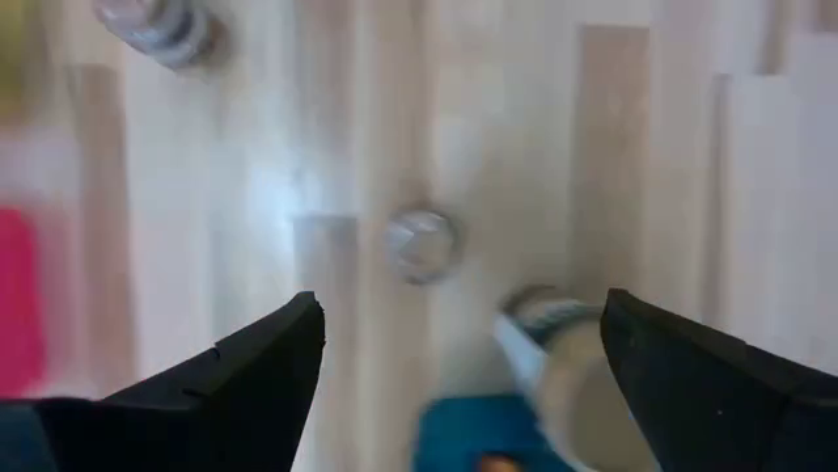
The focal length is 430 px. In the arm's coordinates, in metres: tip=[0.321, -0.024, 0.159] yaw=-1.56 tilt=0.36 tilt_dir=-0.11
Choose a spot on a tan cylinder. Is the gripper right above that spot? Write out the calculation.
Tan cylinder: pixel (564, 367)
Going straight down, the gripper lands at: (435, 281)
Error right in the image ~ 0.047 m
Error up in the image ~ -0.030 m
Image right, in the arm's axes = (cos(yaw), sin(yaw)) = (cos(-1.56), sin(-1.56)) = (0.011, -1.000)
Image up, in the arm's axes = (-sin(yaw), cos(yaw)) = (1.000, 0.011)
Move = error right * image right + error up * image up = 0.047 * (0.011, -1.000) + (-0.030) * (1.000, 0.011) = (-0.029, -0.047) m
Goal = tip + move = (0.321, -0.024) + (-0.029, -0.047) = (0.292, -0.071) m
Distance to move = sqrt((-0.029)**2 + (-0.047)**2) = 0.055 m
Lined up (within 0.02 m)? 0.055 >= 0.02, so no
